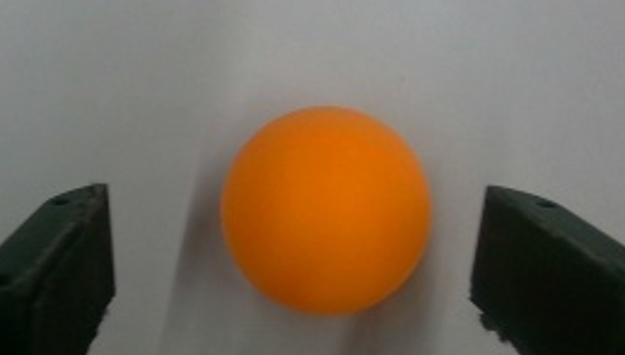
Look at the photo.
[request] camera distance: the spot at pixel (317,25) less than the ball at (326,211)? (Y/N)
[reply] N
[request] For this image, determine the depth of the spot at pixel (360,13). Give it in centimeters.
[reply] 13.5
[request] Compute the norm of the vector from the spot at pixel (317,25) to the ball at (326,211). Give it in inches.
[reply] 2.4
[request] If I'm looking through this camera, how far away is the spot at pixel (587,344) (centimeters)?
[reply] 7.2
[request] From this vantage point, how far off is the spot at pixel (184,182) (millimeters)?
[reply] 133
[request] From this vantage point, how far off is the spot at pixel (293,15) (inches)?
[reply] 5.3
